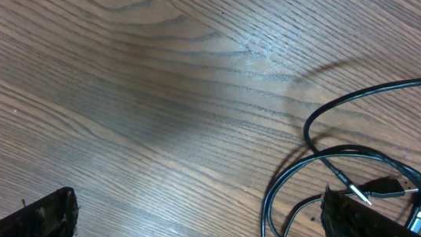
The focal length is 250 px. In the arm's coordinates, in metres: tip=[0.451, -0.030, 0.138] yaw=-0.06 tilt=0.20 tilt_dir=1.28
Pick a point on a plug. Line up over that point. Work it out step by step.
Plug: at (388, 186)
Going straight down, the gripper lands at: (194, 109)
Gap right in the picture: about 0.200 m
Gap up in the picture: about -0.080 m
Picture right, in the arm's axes = (cos(yaw), sin(yaw)) = (cos(-0.06), sin(-0.06)) = (0.998, -0.060)
Picture up, in the arm's axes = (-sin(yaw), cos(yaw)) = (0.060, 0.998)
Move = gap right * picture right + gap up * picture up = 0.200 * (0.998, -0.060) + (-0.080) * (0.060, 0.998) = (0.195, -0.092) m
New position = tip + move = (0.451, -0.030) + (0.195, -0.092) = (0.646, -0.122) m
Distance to move = sqrt(0.195^2 + (-0.092)^2) = 0.216 m
Already lined up (within 0.02 m)? 0.216 >= 0.02, so no
